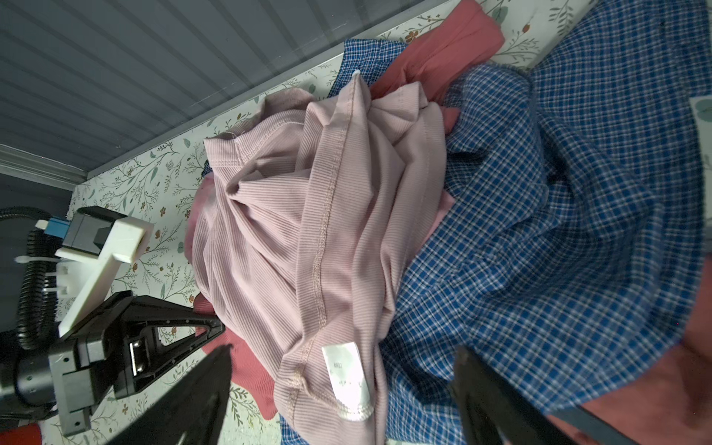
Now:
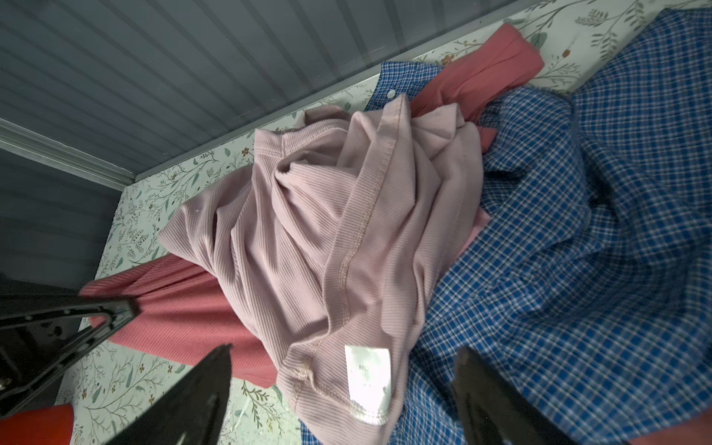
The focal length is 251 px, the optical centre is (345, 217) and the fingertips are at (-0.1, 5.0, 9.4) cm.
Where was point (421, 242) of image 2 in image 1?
[386, 232]
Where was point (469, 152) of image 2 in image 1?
[432, 134]
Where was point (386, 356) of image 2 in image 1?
[354, 349]
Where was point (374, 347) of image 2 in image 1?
[345, 343]
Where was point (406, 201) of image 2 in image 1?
[365, 194]
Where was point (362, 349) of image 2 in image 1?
[334, 347]
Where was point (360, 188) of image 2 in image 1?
[314, 190]
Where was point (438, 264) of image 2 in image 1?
[404, 252]
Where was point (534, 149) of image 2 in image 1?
[495, 129]
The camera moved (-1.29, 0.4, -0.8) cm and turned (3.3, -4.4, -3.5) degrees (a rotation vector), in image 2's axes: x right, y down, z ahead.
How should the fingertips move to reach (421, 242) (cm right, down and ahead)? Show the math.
In image 1: (386, 232)
Lens distortion: small
With the camera's turn undone = (386, 232) rotated by (-3.3, 4.4, 3.5) degrees = (405, 250)
Disparity in x = 405 - 421 = -16 px
Pixels from centre = 405 - 345 = 60 px
Depth = (focal length * move right - pixels from centre * move ahead) / disparity = (251 * (-1.29) - 60 * (-0.8)) / (-16) = (-323.79 - (-48)) / (-16) = -275.79 / (-16) = 17.2 cm
Right of the camera = (x - centre x) * depth / focal length = (421 - 345) * 17.2 / 251 = 5.2 cm
Down from the camera = (y - centre y) * depth / focal length = (242 - 217) * 17.2 / 251 = 1.7 cm
From the fingertips = (right, down, depth) - fingertips = (5.2, 1.7, 17.2) - (-0.1, 5.0, 9.4) = (5.3, -3.3, 7.8) cm
Would closing now pinch that exact spot? no
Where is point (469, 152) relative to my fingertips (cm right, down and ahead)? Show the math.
In image 1: (432, 134)
Lens distortion: small
With the camera's turn undone = (432, 134) rotated by (-3.3, 4.4, 3.5) degrees = (457, 154)
Disparity in x = 457 - 469 = -12 px
Pixels from centre = 457 - 345 = 112 px
Depth = (focal length * move right - pixels from centre * move ahead) / disparity = (251 * (-1.29) - 112 * (-0.8)) / (-12) = (-323.79 - (-89.6)) / (-12) = -234.19 / (-12) = 19.5 cm
Right of the camera ~ 9.7 cm
Down from the camera ~ -4.7 cm
From the fingertips = (right, down, depth) - fingertips = (9.7, -4.7, 19.5) - (-0.1, 5.0, 9.4) = (9.8, -9.7, 10.1) cm
Would closing now pinch that exact spot? no
